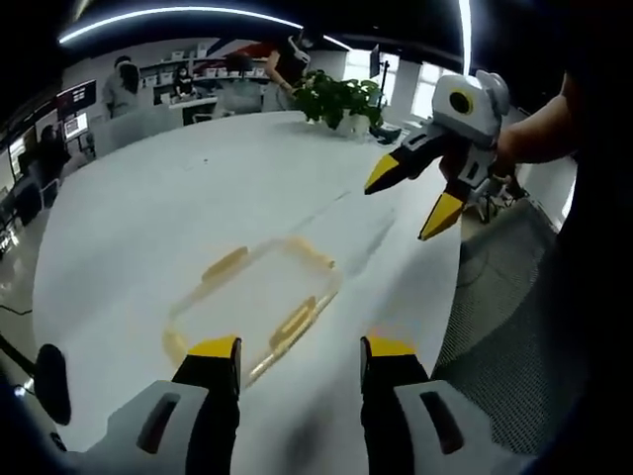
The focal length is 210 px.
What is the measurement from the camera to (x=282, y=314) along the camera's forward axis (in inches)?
7.81

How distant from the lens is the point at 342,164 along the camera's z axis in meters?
0.533

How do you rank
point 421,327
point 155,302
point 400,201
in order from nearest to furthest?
point 155,302, point 421,327, point 400,201

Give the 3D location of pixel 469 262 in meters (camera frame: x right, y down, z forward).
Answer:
(0.298, 0.043, 0.309)

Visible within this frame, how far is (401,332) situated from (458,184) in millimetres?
161

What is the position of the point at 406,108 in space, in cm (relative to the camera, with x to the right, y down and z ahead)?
(255.5, -351.3, 436.9)

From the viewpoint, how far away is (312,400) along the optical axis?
0.451 ft

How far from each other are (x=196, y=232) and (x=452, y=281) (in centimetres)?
38.7

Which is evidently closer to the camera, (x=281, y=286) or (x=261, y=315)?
(x=261, y=315)

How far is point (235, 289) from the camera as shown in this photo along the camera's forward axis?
0.693 ft

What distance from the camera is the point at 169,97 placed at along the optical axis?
3.109m

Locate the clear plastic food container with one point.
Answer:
(259,297)

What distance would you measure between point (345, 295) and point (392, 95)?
6.140 meters

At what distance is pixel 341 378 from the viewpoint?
0.509 ft

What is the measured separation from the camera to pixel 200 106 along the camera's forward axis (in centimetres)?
222.4

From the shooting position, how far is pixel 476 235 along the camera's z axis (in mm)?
337

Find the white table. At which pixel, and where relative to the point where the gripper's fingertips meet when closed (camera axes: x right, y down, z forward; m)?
[148, 218], offset (-0.269, -0.087, 0.150)

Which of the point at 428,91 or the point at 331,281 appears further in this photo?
the point at 428,91

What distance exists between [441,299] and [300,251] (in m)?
0.204
